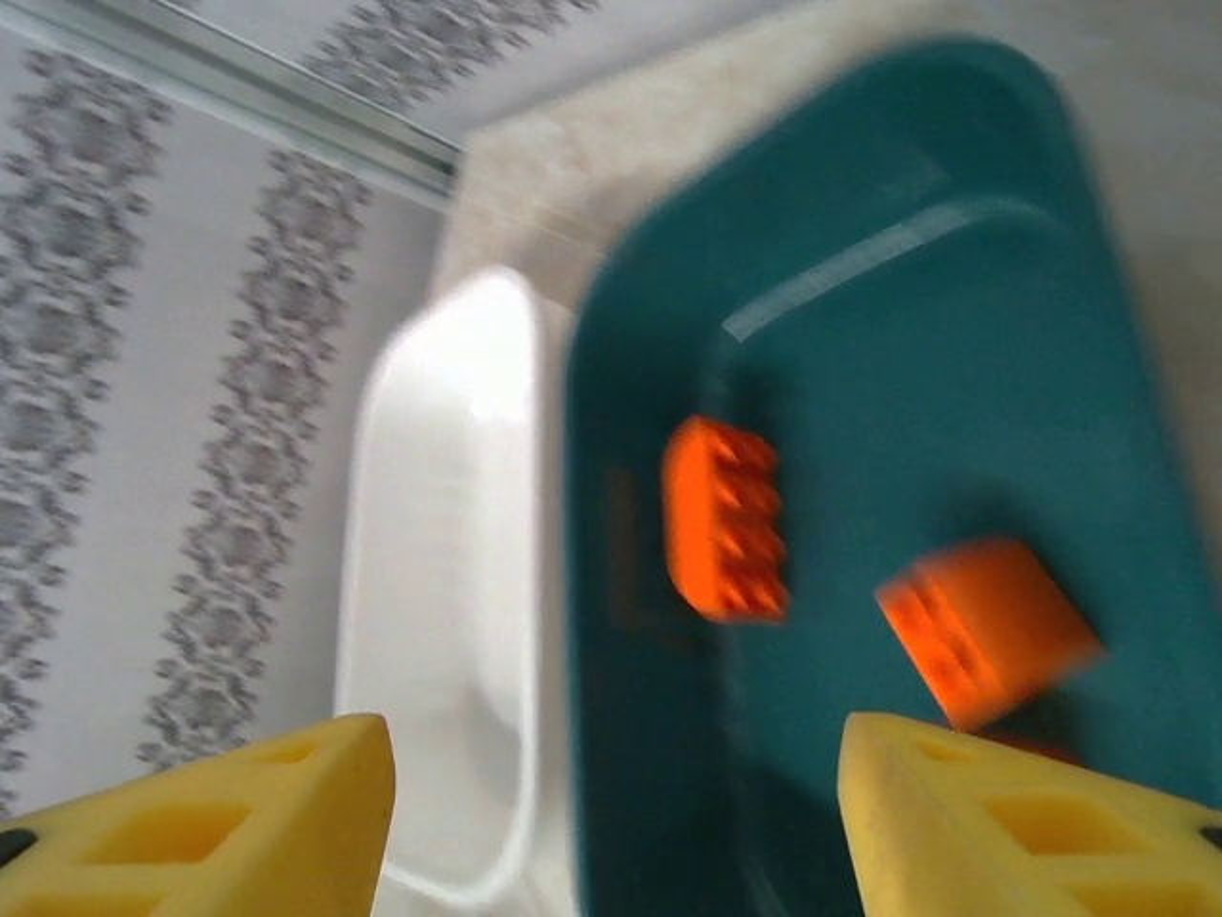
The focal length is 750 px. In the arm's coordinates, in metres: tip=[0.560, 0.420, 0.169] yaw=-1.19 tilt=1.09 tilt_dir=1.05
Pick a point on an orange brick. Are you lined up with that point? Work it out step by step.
Orange brick: at (986, 625)
Where the gripper would land, going straight down: (1062, 727)
Gap right in the image ≈ -0.004 m
Gap up in the image ≈ 0.023 m
Image right, in the arm's axes = (cos(yaw), sin(yaw)) = (cos(-1.19), sin(-1.19)) = (0.372, -0.928)
Image up, in the arm's axes = (-sin(yaw), cos(yaw)) = (0.928, 0.372)
Move = gap right × image right + gap up × image up = -0.004 × (0.372, -0.928) + 0.023 × (0.928, 0.372) = (0.020, 0.012) m
Target = tip + move = (0.560, 0.420) + (0.020, 0.012) = (0.580, 0.432) m
Length of the move = √(0.020² + 0.012²) = 0.023 m
Lined up (within 0.02 m)? 0.023 ≥ 0.02, so no
